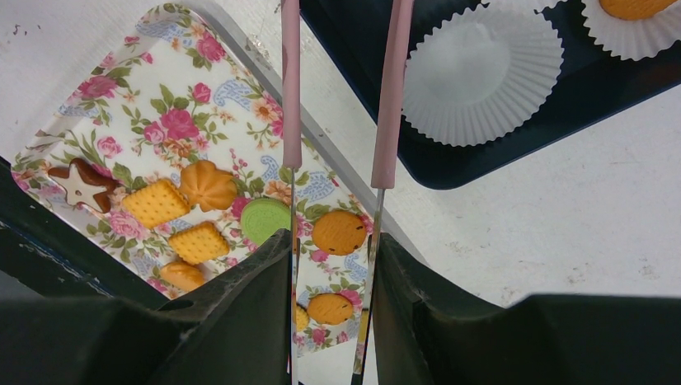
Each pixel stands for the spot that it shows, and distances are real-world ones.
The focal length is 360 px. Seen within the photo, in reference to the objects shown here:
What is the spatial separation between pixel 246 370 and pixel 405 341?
33mm

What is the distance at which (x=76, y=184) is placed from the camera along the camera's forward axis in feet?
0.883

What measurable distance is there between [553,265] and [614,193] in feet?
0.244

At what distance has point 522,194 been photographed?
10.03 inches

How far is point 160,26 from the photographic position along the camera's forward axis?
205mm

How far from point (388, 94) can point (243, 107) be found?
5.65 inches

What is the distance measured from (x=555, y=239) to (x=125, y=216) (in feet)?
1.142

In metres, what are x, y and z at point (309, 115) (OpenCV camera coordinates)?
(-0.020, -0.051, 0.236)

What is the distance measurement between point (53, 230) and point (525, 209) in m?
0.402

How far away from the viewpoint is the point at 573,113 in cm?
17.5

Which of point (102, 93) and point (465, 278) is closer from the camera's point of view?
point (102, 93)

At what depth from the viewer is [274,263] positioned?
102 mm

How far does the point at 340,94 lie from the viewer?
22.6 cm

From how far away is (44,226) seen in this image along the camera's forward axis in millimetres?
318

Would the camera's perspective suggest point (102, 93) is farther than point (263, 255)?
Yes

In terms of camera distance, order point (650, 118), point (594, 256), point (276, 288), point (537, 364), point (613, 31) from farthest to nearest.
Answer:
point (594, 256) > point (650, 118) > point (613, 31) > point (276, 288) > point (537, 364)

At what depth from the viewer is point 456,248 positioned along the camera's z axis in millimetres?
289

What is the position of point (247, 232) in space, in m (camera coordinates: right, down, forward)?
(-0.073, 0.032, 0.283)

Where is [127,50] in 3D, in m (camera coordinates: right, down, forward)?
(-0.125, -0.083, 0.208)

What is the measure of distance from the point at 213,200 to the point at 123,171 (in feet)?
0.249

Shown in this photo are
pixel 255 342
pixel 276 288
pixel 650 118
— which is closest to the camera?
pixel 255 342

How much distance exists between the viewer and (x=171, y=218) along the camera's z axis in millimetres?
282

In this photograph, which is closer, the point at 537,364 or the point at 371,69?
the point at 537,364
